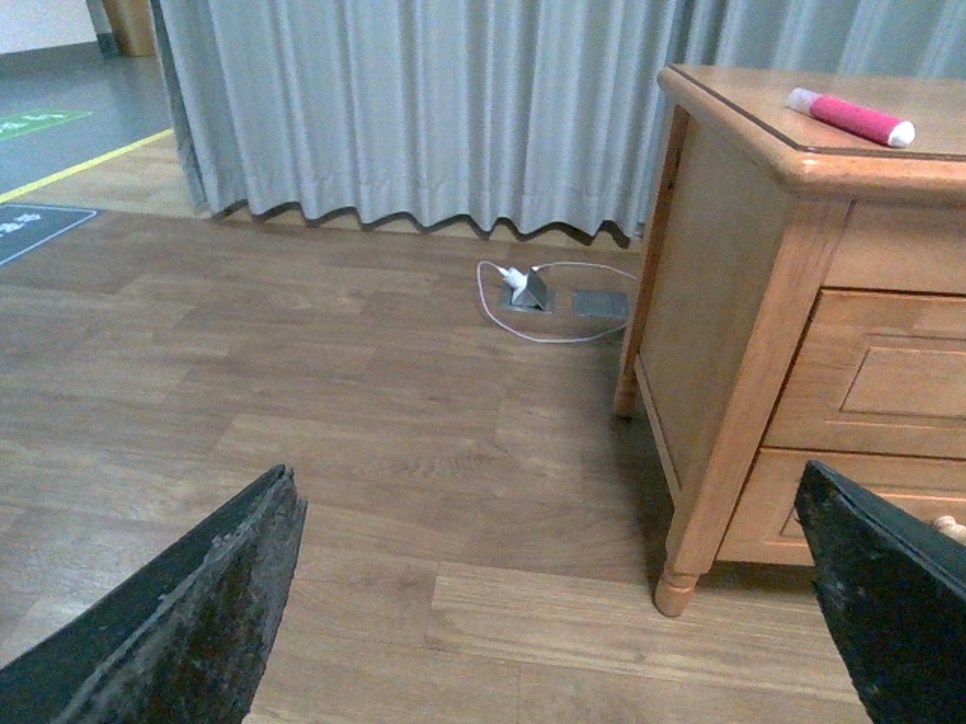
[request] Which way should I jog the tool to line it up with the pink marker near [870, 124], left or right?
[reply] Right
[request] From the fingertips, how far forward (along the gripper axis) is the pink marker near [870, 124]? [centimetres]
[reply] Approx. 34.4 cm
